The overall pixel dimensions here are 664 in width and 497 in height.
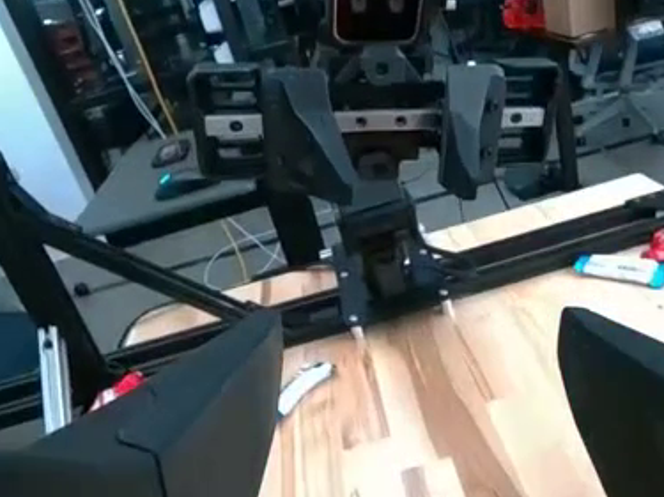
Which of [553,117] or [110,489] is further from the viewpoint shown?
[553,117]

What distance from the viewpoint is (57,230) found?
600 millimetres

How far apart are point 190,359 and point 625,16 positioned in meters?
2.44

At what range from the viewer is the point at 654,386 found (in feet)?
0.24

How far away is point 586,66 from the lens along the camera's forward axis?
306.0cm

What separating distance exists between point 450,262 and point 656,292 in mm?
234

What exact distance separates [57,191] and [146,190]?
2.45 m

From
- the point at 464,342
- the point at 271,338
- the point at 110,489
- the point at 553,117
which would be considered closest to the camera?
the point at 110,489

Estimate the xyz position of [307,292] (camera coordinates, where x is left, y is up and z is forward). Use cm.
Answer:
(3.1, -5.9, 77.8)

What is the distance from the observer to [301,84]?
25.7cm

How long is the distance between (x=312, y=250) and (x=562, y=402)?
2.309ft

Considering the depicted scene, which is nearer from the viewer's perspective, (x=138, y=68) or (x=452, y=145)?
(x=452, y=145)

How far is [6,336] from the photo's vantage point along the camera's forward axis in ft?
5.39

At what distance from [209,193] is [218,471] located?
3.388 ft

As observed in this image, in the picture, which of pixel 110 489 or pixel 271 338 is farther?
pixel 271 338

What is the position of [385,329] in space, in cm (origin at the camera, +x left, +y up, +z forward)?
(-6.2, -9.2, 65.1)

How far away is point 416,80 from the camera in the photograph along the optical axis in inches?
11.09

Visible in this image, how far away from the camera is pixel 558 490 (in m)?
0.41

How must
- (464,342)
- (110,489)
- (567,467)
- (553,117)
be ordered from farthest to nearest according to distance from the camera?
(464,342), (567,467), (553,117), (110,489)

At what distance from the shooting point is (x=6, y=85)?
3.11 metres

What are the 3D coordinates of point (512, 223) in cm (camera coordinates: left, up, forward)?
(-25.5, 3.5, 78.9)

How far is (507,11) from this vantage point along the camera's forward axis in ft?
8.86

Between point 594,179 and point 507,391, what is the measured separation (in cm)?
256.0
